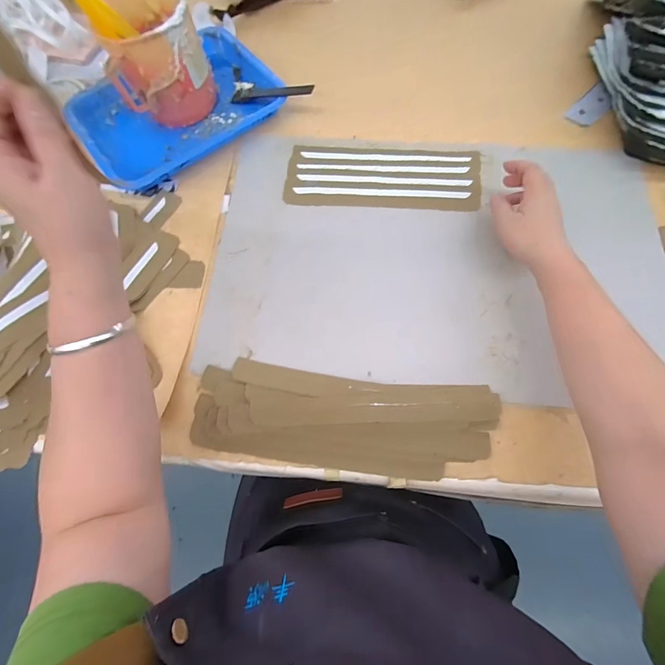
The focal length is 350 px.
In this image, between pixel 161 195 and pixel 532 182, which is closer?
pixel 532 182

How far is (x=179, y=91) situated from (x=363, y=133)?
10.13 inches

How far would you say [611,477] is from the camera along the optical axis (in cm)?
26.8

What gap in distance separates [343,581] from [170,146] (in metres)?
0.575

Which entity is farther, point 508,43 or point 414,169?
point 508,43

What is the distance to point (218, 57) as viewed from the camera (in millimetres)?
557

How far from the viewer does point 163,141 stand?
51.3cm

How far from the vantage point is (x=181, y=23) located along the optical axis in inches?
16.34

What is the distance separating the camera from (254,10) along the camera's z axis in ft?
1.953

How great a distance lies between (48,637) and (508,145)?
65.8cm

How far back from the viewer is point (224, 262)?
1.453 feet

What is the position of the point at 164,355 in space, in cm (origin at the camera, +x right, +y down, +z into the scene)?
(-19.3, 2.6, 40.1)

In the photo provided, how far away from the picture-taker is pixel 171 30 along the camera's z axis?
1.346ft

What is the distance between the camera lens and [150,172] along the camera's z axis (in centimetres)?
49.3

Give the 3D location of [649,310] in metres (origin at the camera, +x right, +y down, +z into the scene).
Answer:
(0.374, -0.026, 0.411)

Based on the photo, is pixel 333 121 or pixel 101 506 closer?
pixel 101 506

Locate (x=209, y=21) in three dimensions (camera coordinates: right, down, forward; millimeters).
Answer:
(-199, -504, 564)

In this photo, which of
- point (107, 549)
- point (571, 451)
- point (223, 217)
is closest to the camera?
point (107, 549)

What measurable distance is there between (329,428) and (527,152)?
455mm

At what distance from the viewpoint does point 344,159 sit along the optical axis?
1.620ft

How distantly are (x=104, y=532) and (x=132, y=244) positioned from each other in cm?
33.8

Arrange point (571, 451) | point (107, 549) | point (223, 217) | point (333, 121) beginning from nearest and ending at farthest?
point (107, 549) → point (571, 451) → point (223, 217) → point (333, 121)

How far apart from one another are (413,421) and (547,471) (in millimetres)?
142
